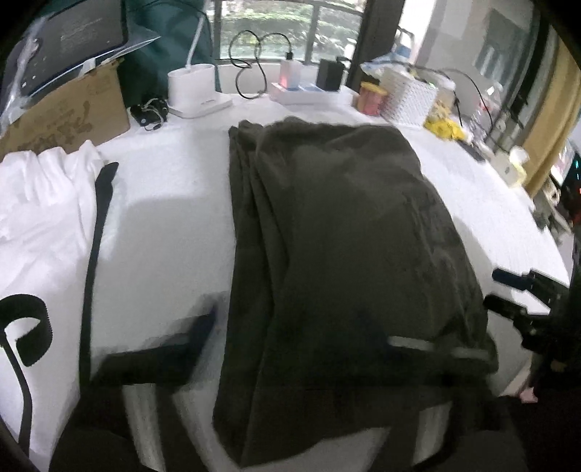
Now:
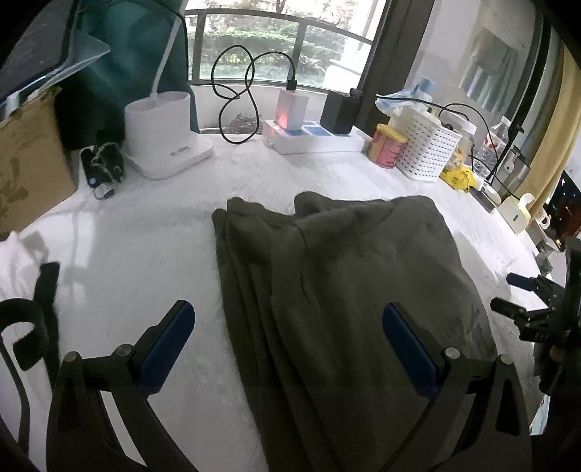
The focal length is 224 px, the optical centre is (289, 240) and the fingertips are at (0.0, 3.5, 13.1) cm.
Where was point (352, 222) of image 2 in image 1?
[318, 130]
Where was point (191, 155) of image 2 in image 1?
[216, 104]
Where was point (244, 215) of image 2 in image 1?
[248, 127]
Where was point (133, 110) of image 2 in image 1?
[174, 75]
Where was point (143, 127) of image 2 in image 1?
[181, 86]
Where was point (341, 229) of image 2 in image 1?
[308, 132]
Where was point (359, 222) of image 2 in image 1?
[325, 131]
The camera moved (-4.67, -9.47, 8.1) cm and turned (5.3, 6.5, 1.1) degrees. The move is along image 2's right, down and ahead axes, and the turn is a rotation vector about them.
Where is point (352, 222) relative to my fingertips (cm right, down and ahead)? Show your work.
Match in image 1: (318, 130)
Lens distortion: too large to triangulate
Depth by eye: about 17.5 cm
Right of the camera: about 5.1 cm
Down from the camera: about -1.4 cm
Offset = (right, down, depth) - fingertips = (5.1, -1.4, 17.5) - (0.0, 3.5, 13.1) = (5.1, -4.9, 4.4) cm
Would closing now pinch that exact spot? no
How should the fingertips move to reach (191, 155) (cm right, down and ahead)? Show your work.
Match in image 1: (216, 104)
Lens distortion: too large to triangulate
Depth by eye: about 23.1 cm
Right of the camera: about -11.4 cm
Down from the camera: about -9.9 cm
Offset = (right, down, depth) - fingertips = (-11.4, -9.9, 23.1) - (0.0, 3.5, 13.1) = (-11.4, -13.4, 10.0) cm
Would closing now pinch that exact spot? no
